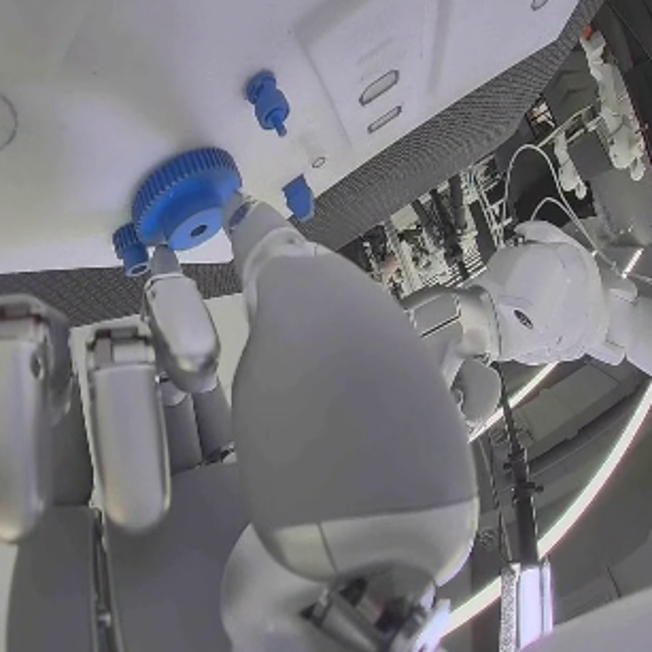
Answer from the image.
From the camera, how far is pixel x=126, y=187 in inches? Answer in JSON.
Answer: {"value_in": 4.1}
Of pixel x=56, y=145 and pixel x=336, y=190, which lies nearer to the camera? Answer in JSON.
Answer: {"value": "pixel x=56, y=145"}
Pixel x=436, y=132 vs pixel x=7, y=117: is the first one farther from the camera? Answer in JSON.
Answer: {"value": true}
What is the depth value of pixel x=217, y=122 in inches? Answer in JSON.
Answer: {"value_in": 4.2}
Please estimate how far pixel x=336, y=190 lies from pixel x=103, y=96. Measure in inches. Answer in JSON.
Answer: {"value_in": 9.8}
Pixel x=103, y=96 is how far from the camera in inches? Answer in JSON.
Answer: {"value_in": 2.3}
